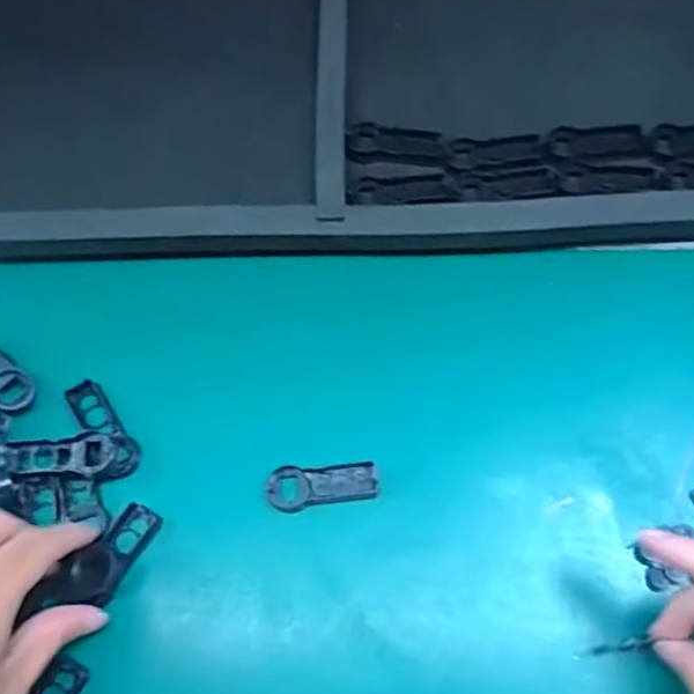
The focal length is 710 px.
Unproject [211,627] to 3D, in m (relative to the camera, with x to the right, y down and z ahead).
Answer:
(-0.064, 0.135, 0.325)

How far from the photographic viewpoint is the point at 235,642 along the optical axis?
1.057 feet

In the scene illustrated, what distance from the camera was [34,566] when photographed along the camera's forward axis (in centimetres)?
27.6

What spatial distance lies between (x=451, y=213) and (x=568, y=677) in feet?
0.780

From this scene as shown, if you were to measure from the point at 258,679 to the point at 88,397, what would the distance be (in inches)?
6.61

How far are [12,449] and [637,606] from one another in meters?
0.310

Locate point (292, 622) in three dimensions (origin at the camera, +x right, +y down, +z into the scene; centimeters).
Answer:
(-2.6, 13.3, 32.5)

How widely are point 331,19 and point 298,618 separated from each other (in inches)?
13.62

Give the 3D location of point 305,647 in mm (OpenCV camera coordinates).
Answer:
(-19, 143, 321)

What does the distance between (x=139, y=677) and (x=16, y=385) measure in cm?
16.1

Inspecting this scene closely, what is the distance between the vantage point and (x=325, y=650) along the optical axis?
1.047ft

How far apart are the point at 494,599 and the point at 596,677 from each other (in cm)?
5.7

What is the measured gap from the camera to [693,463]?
34.8 cm

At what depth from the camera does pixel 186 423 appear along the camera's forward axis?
1.303 feet

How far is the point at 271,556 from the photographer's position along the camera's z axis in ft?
1.134

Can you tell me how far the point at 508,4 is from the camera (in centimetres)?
47.8

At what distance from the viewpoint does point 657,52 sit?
1.442 feet

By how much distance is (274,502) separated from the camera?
0.348 metres
